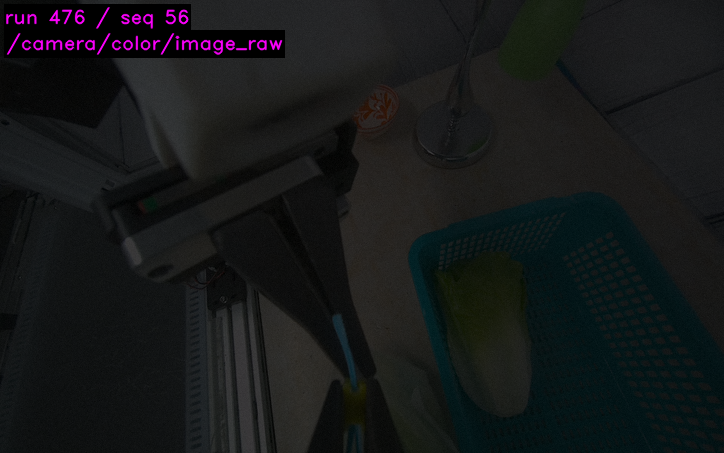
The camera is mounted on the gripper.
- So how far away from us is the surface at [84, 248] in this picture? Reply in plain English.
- I'd estimate 0.535 metres.
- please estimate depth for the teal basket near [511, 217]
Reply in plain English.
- Somewhere near 0.316 metres.
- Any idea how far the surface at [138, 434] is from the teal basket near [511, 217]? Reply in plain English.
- It comes to 0.619 metres.
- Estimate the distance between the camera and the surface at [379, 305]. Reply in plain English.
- Depth: 0.406 metres.
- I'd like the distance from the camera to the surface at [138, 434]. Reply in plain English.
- 0.391 metres or so.
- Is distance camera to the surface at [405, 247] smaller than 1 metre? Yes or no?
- yes
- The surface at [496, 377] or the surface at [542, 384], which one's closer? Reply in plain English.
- The closer one is the surface at [496, 377].
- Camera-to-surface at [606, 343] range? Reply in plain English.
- Estimated at 0.327 metres.
